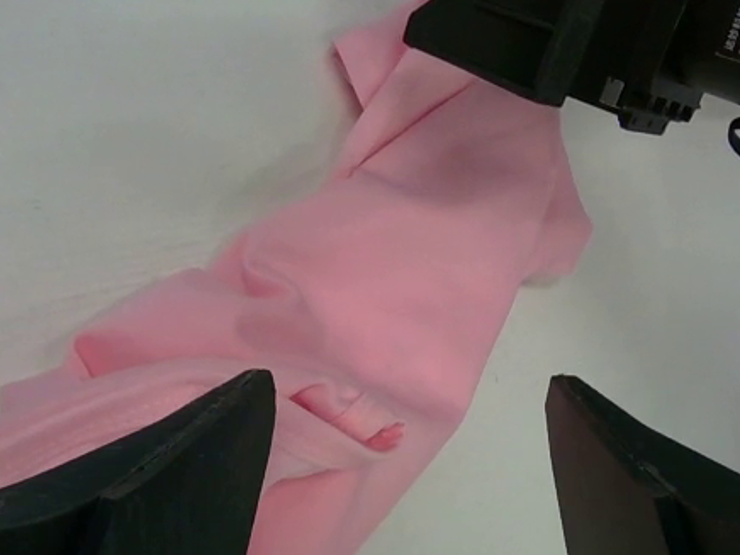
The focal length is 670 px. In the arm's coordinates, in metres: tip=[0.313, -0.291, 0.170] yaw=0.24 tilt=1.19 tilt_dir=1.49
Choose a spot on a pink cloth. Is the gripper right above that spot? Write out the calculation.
Pink cloth: pixel (370, 292)
Spot straight below the gripper: (280, 400)
Gap right in the picture ≈ 0.071 m
Gap up in the picture ≈ 0.055 m
Picture right, in the arm's axes = (cos(yaw), sin(yaw)) = (cos(0.24), sin(0.24)) = (0.971, 0.238)
Picture up, in the arm's axes = (-sin(yaw), cos(yaw)) = (-0.238, 0.971)
Move = gap right · picture right + gap up · picture up = 0.071 · (0.971, 0.238) + 0.055 · (-0.238, 0.971) = (0.056, 0.070) m
New position = tip + move = (0.313, -0.291) + (0.056, 0.070) = (0.369, -0.221) m
Distance to move = √(0.056² + 0.070²) = 0.090 m
Lined up (within 0.02 m)? 0.090 ≥ 0.02, so no
